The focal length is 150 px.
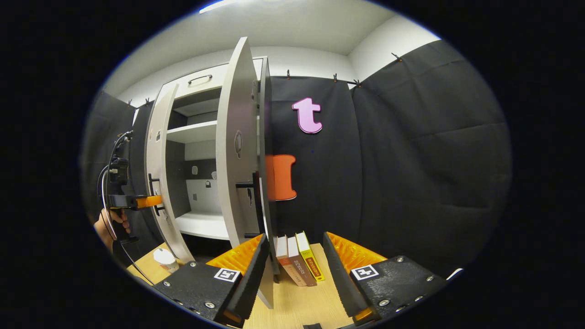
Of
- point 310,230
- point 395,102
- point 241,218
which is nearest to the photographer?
point 241,218

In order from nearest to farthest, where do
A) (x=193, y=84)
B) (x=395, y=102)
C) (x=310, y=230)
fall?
(x=193, y=84) → (x=395, y=102) → (x=310, y=230)

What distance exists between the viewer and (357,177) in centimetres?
98.0

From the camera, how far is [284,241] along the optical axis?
534 mm

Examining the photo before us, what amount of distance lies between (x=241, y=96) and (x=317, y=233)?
1068mm

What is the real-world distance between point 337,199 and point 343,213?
0.13 meters

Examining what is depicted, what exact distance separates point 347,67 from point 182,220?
1.96 m

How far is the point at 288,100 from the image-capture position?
0.93 m

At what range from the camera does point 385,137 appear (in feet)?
2.56

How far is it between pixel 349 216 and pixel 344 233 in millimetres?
168

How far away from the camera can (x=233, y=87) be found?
0.655 ft

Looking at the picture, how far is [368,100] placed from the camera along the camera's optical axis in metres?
0.87

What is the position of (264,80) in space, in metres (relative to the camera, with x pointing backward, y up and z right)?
(-0.459, 0.381, -0.109)

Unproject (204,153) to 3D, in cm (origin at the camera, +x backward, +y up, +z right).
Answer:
(-73.9, 9.5, -51.9)

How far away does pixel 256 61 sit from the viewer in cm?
46.9

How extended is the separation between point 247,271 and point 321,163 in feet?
3.05

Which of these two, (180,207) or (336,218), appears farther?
(336,218)

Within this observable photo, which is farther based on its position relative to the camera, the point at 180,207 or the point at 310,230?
the point at 310,230

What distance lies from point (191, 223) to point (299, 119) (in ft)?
3.18

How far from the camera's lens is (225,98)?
0.605 feet

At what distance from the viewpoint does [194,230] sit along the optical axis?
0.51m

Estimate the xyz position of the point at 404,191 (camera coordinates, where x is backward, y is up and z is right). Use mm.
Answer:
(-650, -150, 634)
